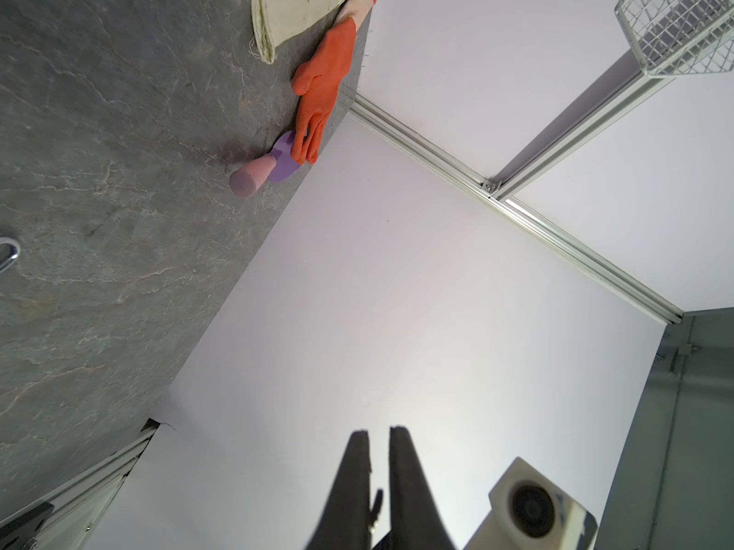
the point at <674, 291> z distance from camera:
0.725 m
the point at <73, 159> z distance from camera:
0.172 m
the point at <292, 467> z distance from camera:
0.586 m
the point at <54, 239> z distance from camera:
0.187 m
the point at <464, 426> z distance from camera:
0.658 m
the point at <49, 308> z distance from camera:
0.210 m
